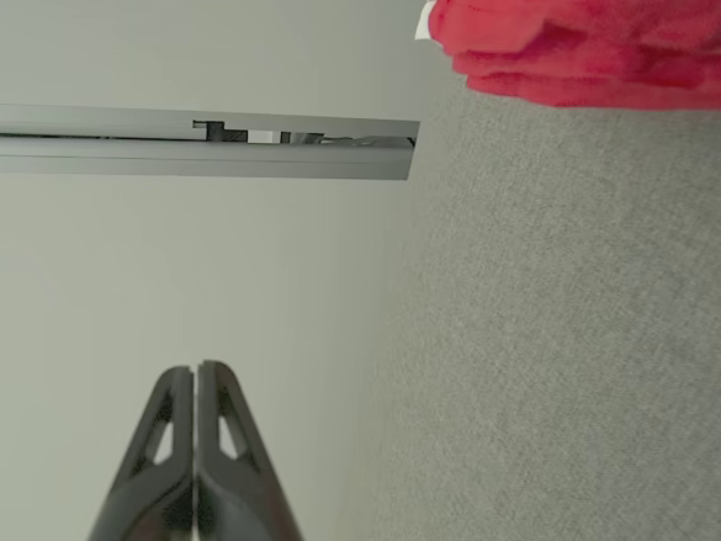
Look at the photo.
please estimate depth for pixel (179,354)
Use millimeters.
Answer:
around 744 mm
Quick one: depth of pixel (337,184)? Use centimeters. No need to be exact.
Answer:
around 72 cm
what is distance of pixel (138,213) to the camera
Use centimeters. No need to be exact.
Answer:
around 68 cm
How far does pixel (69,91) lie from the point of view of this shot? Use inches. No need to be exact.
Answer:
around 24 in
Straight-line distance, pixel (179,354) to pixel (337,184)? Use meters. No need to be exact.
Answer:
around 0.28 m
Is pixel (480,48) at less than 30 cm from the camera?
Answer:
yes
